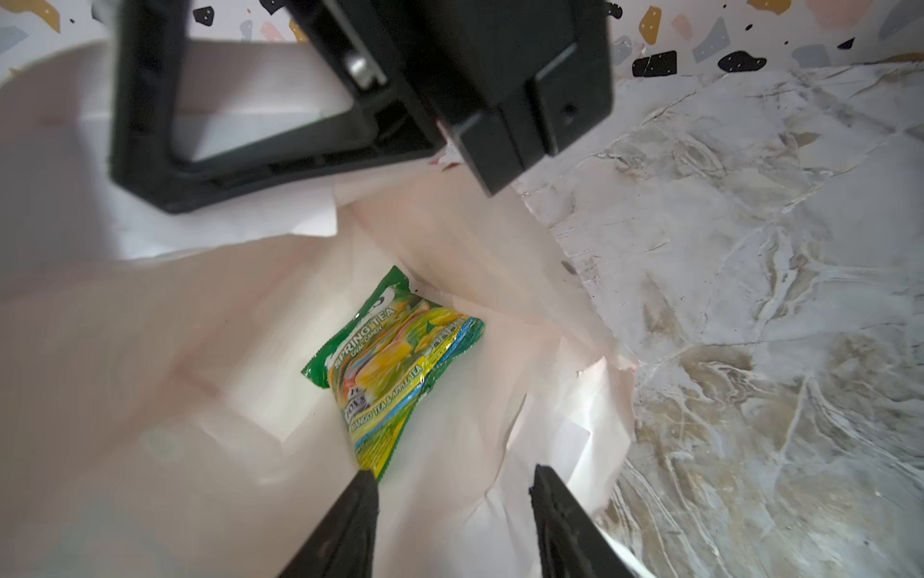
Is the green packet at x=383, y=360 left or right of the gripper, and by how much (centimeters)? I'd say 5.3 cm to the left.
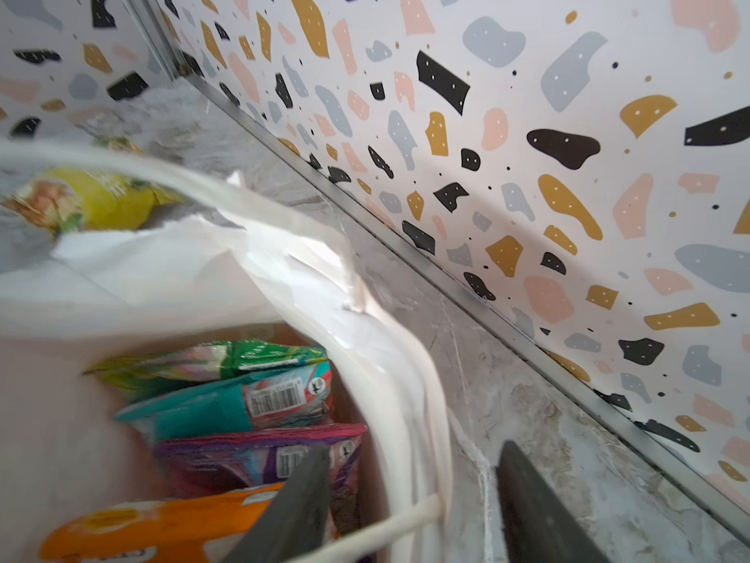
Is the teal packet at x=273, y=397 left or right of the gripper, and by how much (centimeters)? I'd say 9.8 cm to the left.
